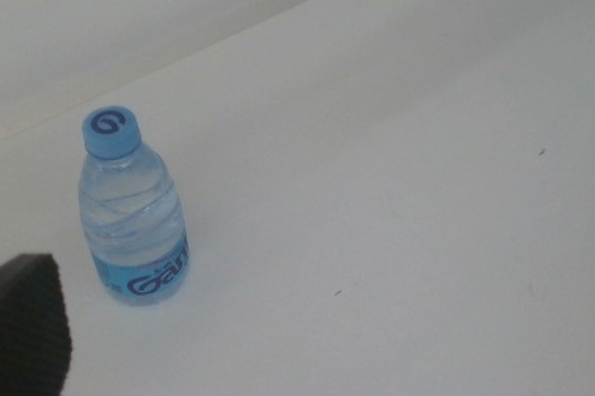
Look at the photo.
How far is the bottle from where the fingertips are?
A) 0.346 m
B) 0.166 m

A) 0.346 m

